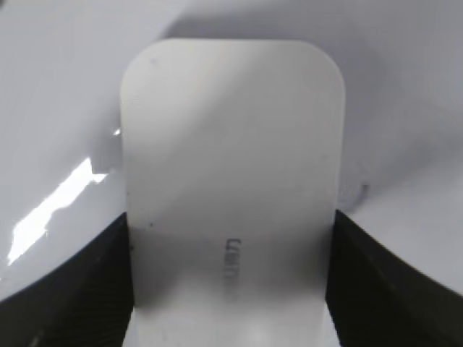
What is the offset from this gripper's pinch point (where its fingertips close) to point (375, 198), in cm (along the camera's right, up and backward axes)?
(5.8, 1.0, -2.1)

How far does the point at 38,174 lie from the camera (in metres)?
0.145

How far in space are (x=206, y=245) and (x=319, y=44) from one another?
0.268ft

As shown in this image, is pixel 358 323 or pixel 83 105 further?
pixel 83 105

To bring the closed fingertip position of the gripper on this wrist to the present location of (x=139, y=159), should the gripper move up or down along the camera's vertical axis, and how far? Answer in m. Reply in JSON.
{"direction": "up", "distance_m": 0.026}

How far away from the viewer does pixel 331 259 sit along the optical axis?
105 millimetres

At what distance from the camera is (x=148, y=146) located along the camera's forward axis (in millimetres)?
100

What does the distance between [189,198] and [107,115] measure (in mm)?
57

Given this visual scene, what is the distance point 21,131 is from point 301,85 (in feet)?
0.362

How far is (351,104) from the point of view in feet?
0.441

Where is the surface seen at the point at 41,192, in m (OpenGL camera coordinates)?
(-0.079, -0.013, -0.147)

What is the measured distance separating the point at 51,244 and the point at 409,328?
0.142m

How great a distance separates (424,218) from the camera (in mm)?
142

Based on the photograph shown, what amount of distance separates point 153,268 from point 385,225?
0.093 m

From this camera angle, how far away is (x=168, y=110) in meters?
0.098

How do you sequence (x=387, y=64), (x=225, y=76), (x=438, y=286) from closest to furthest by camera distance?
(x=438, y=286), (x=225, y=76), (x=387, y=64)

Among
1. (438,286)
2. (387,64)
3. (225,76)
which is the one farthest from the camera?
(387,64)

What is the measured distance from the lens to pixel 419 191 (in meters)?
0.140

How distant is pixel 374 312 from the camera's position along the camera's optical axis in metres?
0.078

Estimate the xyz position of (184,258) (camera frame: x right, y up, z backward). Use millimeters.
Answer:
(-15, -30, -108)

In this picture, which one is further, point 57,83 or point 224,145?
point 57,83

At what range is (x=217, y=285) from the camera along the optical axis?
11.0cm

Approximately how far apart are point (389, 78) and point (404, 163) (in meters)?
0.033

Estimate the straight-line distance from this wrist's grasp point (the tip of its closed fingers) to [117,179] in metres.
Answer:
0.054

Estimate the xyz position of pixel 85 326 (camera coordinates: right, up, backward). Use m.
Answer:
(-0.031, -0.035, -0.076)

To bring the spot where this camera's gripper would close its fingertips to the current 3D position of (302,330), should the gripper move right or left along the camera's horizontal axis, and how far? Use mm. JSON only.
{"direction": "right", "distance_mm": 23}

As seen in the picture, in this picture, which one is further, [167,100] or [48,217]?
[48,217]
